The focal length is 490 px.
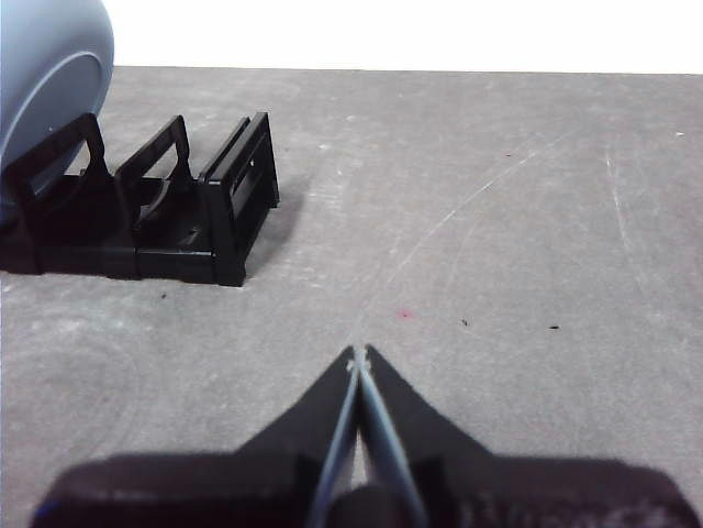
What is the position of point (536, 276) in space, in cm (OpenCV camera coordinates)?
(11.9, 0.9, 33.5)

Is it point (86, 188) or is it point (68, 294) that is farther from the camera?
point (86, 188)

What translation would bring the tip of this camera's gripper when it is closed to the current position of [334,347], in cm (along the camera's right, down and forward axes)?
(-1.6, 1.9, 16.4)

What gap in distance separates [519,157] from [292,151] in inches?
8.84

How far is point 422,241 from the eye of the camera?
14.61 inches

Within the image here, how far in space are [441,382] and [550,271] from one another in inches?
5.05

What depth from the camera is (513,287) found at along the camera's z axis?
32.6 centimetres

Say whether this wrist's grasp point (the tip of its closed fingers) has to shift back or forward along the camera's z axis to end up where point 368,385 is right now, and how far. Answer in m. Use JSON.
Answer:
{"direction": "back", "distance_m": 0.018}

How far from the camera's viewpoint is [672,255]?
0.35 metres

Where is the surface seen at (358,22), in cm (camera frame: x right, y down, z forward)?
(-0.3, -33.7, 69.9)

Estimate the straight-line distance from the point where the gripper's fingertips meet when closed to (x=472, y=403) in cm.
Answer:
14.8

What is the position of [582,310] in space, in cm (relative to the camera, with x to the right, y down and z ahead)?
(13.7, 3.0, 30.7)

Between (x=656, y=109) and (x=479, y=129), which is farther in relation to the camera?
(x=656, y=109)

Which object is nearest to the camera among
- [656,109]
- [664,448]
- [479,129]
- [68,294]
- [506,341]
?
[664,448]

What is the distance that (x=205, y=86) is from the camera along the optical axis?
26.42 inches

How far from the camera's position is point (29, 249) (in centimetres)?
33.4

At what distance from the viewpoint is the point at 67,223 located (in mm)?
369

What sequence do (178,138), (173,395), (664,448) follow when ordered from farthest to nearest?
(178,138) > (173,395) > (664,448)

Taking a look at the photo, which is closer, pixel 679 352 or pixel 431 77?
pixel 679 352

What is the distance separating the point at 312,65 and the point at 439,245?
1.587ft

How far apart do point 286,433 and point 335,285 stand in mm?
249

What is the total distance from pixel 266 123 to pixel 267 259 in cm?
10.7

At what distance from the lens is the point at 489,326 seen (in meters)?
0.30

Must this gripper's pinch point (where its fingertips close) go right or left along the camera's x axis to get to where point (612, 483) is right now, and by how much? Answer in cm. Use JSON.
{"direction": "right", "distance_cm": 2.6}

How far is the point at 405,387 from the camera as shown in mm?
102

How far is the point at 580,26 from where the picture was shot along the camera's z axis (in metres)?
0.67

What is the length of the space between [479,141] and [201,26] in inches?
18.23
